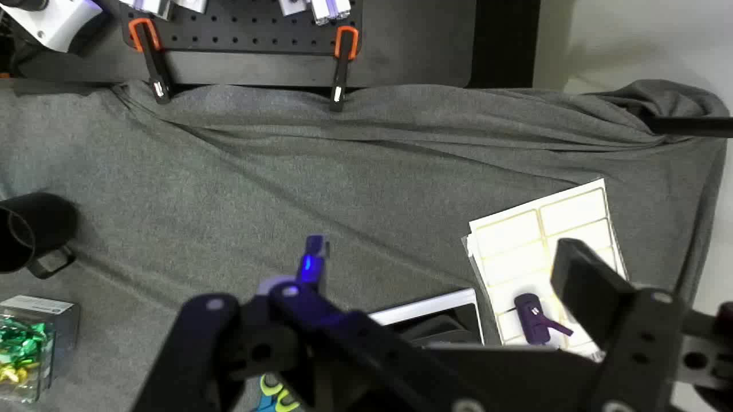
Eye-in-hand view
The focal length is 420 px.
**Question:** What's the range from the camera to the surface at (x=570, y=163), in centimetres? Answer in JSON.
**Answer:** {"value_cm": 64.3}

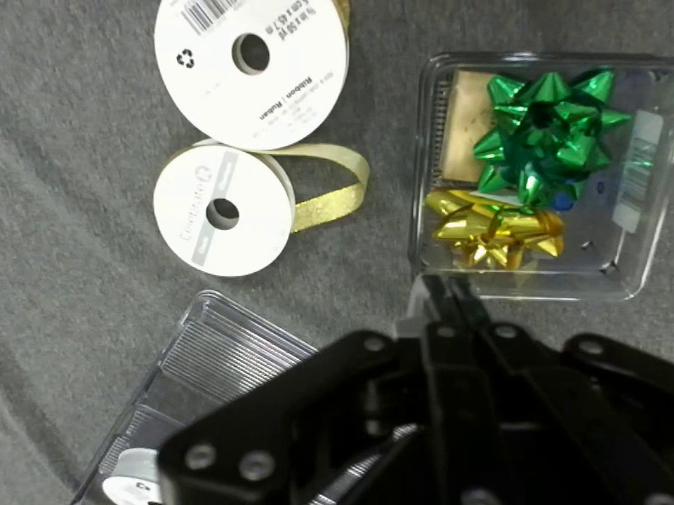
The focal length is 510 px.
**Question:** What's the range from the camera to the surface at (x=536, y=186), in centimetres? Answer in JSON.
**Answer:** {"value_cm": 22.9}

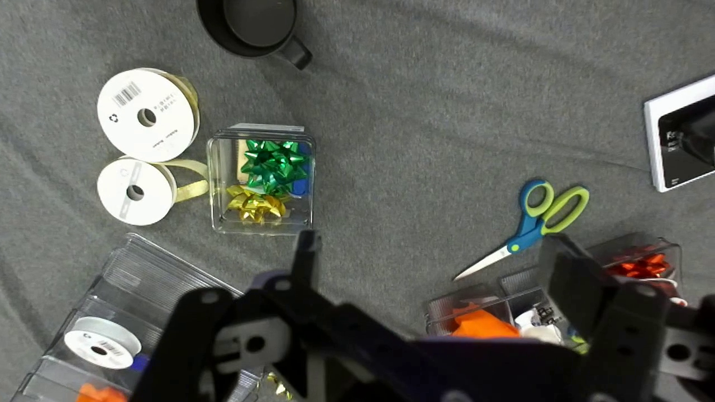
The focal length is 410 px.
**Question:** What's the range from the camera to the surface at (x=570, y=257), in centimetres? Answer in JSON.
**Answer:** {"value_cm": 13.9}

